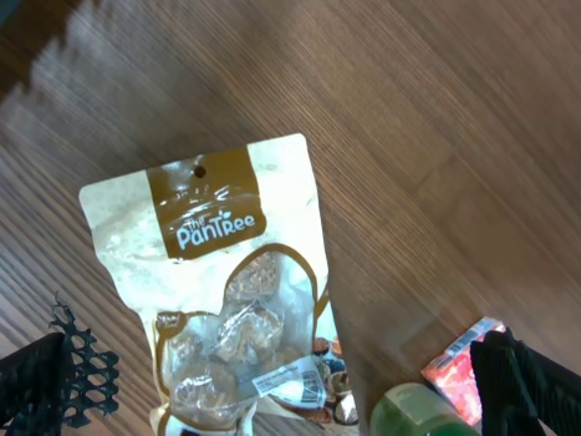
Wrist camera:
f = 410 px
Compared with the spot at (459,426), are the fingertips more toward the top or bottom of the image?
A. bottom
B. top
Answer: B. top
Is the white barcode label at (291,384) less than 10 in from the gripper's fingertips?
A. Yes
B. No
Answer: A. Yes
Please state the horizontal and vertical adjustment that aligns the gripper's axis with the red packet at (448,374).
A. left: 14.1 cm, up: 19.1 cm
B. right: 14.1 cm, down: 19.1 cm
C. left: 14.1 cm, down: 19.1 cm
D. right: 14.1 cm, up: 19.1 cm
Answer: B. right: 14.1 cm, down: 19.1 cm
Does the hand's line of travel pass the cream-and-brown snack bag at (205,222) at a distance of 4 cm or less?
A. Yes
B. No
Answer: B. No
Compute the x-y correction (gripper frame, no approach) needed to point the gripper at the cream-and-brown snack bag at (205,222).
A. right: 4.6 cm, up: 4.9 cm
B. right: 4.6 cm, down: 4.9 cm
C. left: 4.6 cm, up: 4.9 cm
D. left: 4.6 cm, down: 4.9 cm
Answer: D. left: 4.6 cm, down: 4.9 cm
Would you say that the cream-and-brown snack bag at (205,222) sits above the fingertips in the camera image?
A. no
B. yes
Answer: B. yes
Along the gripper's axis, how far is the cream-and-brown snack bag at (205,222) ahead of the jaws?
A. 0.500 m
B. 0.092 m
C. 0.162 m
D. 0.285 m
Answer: C. 0.162 m
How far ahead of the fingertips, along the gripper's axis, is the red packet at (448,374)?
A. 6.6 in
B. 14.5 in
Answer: A. 6.6 in
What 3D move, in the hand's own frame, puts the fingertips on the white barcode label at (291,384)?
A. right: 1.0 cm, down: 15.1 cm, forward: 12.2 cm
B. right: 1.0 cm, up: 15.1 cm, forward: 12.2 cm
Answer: A. right: 1.0 cm, down: 15.1 cm, forward: 12.2 cm
